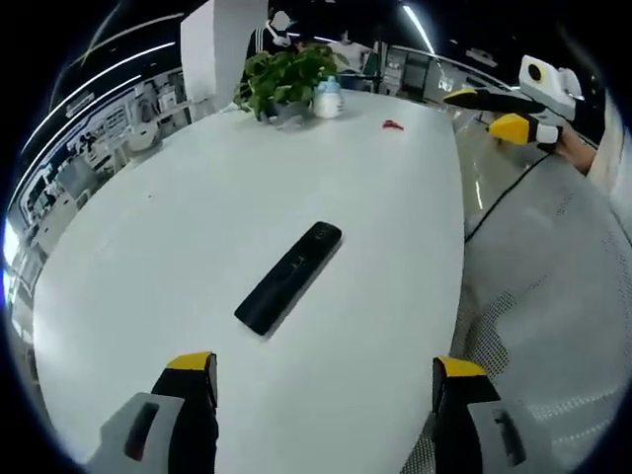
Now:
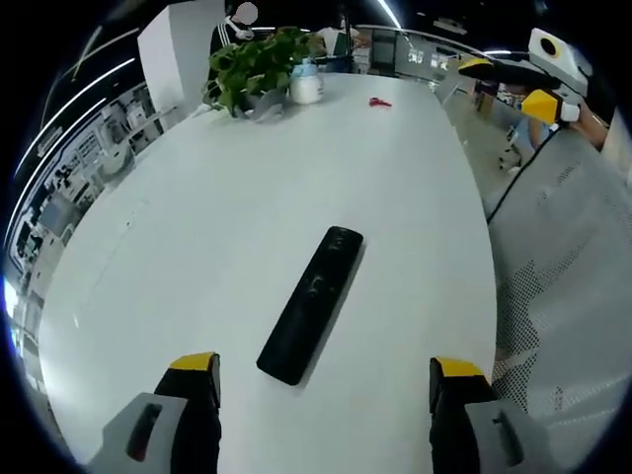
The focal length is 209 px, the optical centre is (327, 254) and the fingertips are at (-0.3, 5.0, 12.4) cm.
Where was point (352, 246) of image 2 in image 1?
[331, 238]
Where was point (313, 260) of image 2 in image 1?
[297, 244]
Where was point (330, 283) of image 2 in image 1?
[308, 263]
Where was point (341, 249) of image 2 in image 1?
[321, 239]
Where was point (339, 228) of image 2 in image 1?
[324, 223]
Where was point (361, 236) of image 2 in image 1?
[340, 232]
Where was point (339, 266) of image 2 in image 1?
[317, 252]
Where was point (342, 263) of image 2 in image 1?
[320, 250]
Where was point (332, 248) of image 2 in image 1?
[315, 237]
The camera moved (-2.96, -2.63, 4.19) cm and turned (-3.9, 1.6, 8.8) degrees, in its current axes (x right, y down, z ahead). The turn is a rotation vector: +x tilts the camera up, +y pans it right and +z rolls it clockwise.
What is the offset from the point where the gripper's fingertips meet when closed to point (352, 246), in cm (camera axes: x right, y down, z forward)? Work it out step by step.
Match in image 1: (331, 238)
Lens distortion: small
Corrected for the turn = (331, 238) rotated by (3.9, -1.6, -8.8) degrees = (322, 224)
Parallax in x = 322 − 352 = -30 px
Pixels from centre = 322 − 327 = -5 px
Depth = (focal length × move right − pixels from centre × move ahead) ÷ parallax = (209 × (-2.96) − (-5) × 4.19) ÷ (-30) = (-618.64 − (-20.95)) ÷ (-30) = -597.69 ÷ (-30) = 19.9 cm
Right of the camera = (x − centre x) × depth ÷ focal length = (352 − 327) × 19.9 ÷ 209 = 2.4 cm
Down from the camera = (y − centre y) × depth ÷ focal length = (246 − 254) × 19.9 ÷ 209 = -0.8 cm
From the fingertips = (right, down, depth) − fingertips = (2.4, -0.8, 19.9) − (-0.3, 5.0, 12.4) = (2.7, -5.8, 7.5) cm
Between the fingers? no
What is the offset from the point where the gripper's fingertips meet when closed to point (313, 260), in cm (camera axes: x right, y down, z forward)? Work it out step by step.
Match in image 1: (297, 244)
Lens distortion: small
Corrected for the turn = (297, 244) rotated by (3.9, -1.6, -8.8) degrees = (289, 235)
Parallax in y = 235 − 260 = -25 px
Pixels from centre = 235 − 254 = -19 px
Depth = (focal length × move down − pixels from centre × move ahead) ÷ parallax = (209 × (-2.63) − (-19) × 4.19) ÷ (-25) = (-549.67 − (-79.61)) ÷ (-25) = -470.06 ÷ (-25) = 18.8 cm
Right of the camera = (x − centre x) × depth ÷ focal length = (313 − 327) × 18.8 ÷ 209 = -1.3 cm
Down from the camera = (y − centre y) × depth ÷ focal length = (260 − 254) × 18.8 ÷ 209 = 0.5 cm
From the fingertips = (right, down, depth) − fingertips = (-1.3, 0.5, 18.8) − (-0.3, 5.0, 12.4) = (-1.0, -4.5, 6.4) cm
Between the fingers? no
